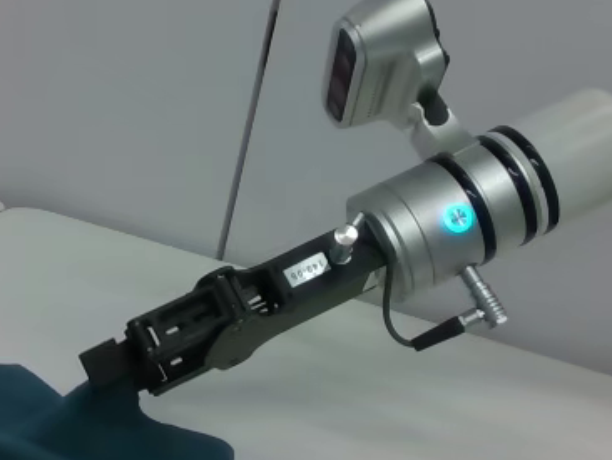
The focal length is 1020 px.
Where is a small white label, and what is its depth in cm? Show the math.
Pixel: (313, 265)
Edges: (288, 279), (326, 260)
Apparent size = √((326 − 288)² + (279 − 260)²) = 42 px
Physical size ≈ 2.1 cm
Depth = focal length × physical size / apparent size = 1020 × 2.1 / 42 = 51.0 cm
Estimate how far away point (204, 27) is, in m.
0.819
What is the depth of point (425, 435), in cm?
58.7
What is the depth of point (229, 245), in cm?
85.1
